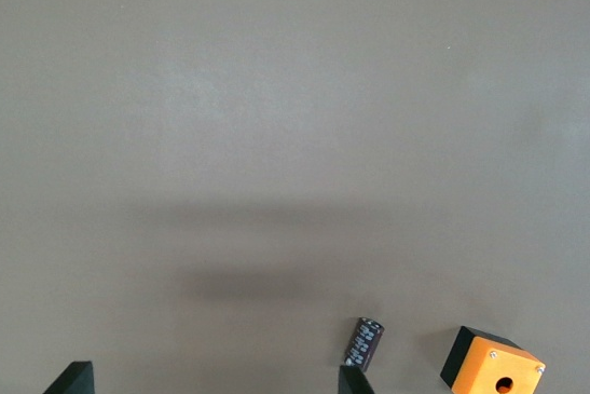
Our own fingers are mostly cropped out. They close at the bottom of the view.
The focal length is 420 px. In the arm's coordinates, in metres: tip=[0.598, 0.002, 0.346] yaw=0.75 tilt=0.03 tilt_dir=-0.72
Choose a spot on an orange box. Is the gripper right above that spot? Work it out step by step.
Orange box: at (493, 372)
Where the gripper would land: (235, 231)
Error right in the picture ~ 0.297 m
Error up in the picture ~ -0.161 m
Picture right, in the arm's axes = (cos(yaw), sin(yaw)) = (cos(0.75), sin(0.75)) = (0.732, 0.682)
Picture up, in the arm's axes = (-sin(yaw), cos(yaw)) = (-0.682, 0.732)
Move = error right * picture right + error up * picture up = 0.297 * (0.732, 0.682) + (-0.161) * (-0.682, 0.732) = (0.327, 0.085) m
Target = tip + move = (0.598, 0.002) + (0.327, 0.085) = (0.925, 0.087) m
Distance to move = sqrt(0.327**2 + 0.085**2) = 0.338 m
Lined up (within 0.02 m)? 0.338 >= 0.02, so no
